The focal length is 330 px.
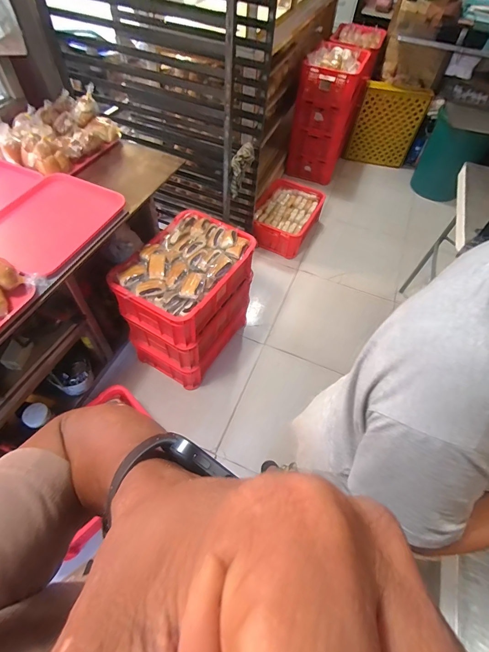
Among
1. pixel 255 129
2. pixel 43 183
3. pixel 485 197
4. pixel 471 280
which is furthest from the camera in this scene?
pixel 255 129

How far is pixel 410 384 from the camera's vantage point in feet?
1.115

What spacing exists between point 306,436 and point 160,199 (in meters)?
1.811

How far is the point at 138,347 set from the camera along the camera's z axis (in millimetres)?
1451

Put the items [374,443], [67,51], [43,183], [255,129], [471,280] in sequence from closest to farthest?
[471,280] < [374,443] < [43,183] < [255,129] < [67,51]

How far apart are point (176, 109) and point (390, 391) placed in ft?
5.850

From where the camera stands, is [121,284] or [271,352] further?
[271,352]

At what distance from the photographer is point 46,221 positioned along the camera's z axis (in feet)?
3.475

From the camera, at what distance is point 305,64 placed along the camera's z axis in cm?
202.4

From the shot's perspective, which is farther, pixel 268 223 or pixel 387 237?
pixel 387 237

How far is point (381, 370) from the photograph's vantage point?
388mm

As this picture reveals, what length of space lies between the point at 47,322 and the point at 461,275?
1.208m

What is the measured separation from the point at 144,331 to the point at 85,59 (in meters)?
1.714

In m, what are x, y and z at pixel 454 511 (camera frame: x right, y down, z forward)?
(0.225, 0.198, 0.350)

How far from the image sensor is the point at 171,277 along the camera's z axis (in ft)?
3.849

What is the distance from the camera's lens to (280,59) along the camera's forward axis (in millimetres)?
1879

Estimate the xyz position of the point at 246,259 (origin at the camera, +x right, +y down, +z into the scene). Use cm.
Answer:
(0.8, -26.6, 130.8)

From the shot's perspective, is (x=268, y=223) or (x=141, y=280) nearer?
(x=141, y=280)

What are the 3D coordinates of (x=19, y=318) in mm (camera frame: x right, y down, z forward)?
(-579, -19, 844)

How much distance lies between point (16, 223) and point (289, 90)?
200.8cm

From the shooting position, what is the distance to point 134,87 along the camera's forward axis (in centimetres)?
160.3

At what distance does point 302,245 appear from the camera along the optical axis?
6.802ft

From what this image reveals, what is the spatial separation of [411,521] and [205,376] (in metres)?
1.265
